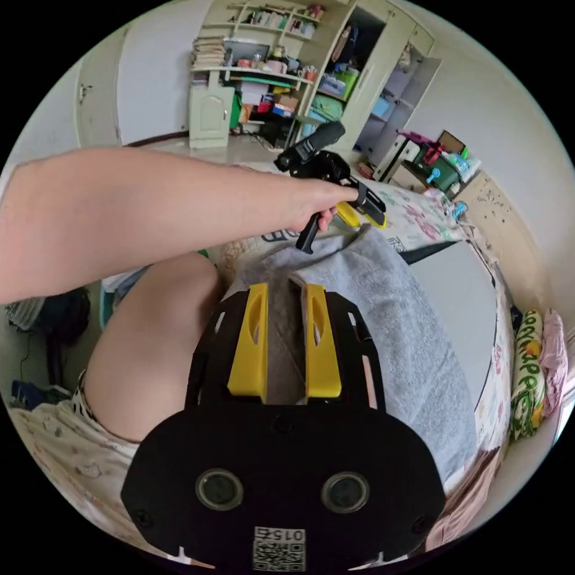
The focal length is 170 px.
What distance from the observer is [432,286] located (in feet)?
1.100

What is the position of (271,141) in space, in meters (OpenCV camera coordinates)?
(-0.185, -1.736, 1.653)

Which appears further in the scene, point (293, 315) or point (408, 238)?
point (408, 238)

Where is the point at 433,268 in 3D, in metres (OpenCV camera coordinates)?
(0.409, -0.057, 0.384)

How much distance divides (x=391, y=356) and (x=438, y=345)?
0.478 ft

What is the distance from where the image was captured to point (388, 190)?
0.658 meters

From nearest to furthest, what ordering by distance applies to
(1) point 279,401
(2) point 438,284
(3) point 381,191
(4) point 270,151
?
(1) point 279,401 < (2) point 438,284 < (3) point 381,191 < (4) point 270,151

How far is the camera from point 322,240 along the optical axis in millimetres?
290

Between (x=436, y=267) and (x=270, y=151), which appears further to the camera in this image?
(x=270, y=151)

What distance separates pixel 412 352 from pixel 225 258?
1.024 ft

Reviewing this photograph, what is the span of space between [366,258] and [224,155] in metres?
1.880

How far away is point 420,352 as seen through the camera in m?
0.220

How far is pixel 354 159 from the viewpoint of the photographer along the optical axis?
2114mm

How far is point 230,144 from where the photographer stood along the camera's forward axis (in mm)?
1581

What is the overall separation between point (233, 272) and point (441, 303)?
453 mm

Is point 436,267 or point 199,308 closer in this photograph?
point 199,308

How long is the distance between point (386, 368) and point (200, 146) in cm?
229.8

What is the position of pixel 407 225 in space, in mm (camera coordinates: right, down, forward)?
(409, -213, 489)

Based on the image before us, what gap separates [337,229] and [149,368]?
37.6 cm

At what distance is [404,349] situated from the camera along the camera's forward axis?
211 mm

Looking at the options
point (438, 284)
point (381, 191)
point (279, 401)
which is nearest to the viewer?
point (279, 401)

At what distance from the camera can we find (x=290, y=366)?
0.566ft

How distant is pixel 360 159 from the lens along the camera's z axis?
84.74 inches
